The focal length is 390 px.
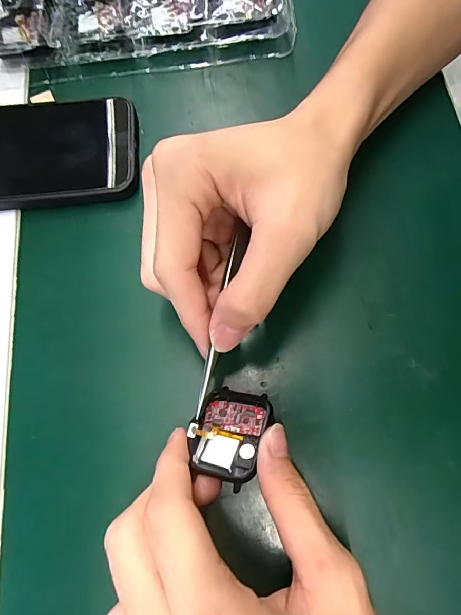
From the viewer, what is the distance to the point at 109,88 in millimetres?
314

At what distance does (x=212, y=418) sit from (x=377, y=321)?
0.107 m

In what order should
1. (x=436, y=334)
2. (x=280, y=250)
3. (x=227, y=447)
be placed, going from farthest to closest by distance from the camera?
1. (x=436, y=334)
2. (x=227, y=447)
3. (x=280, y=250)

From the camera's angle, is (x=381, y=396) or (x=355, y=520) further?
(x=381, y=396)

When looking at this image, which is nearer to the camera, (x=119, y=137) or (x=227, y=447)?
(x=227, y=447)

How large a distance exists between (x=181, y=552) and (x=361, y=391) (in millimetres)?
122

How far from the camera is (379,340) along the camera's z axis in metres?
0.217

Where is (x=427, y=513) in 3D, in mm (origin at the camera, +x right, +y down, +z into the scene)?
(99, 103, 184)

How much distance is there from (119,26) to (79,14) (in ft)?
0.129

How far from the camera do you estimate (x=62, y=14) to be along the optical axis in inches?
12.14

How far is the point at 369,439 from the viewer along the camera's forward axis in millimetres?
199

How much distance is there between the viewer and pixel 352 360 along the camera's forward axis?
217 millimetres

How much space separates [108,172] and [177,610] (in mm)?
236

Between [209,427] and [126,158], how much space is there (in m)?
0.179

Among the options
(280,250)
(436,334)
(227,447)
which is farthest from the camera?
(436,334)

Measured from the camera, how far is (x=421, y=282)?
0.737 ft

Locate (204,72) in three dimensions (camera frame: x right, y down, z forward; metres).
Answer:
(-0.017, -0.171, 0.302)

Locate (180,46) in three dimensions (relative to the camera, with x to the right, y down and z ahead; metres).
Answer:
(-0.033, -0.186, 0.298)

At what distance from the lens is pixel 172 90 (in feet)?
0.984

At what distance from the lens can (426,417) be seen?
0.651ft

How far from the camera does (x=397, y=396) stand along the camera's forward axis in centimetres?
20.5

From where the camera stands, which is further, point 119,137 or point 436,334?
point 119,137

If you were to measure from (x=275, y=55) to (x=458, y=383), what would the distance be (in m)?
0.261
